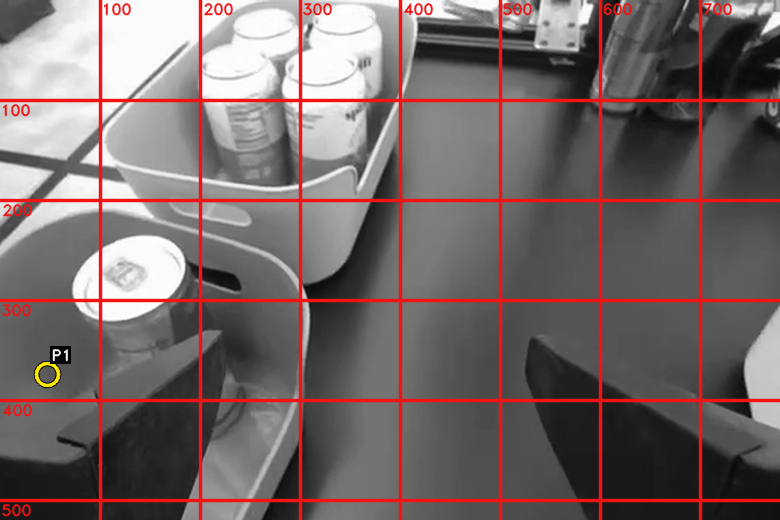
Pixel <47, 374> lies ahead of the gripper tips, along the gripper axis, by 7.1 inches.
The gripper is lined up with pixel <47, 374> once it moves 8.0 inches left and 4.6 inches down.
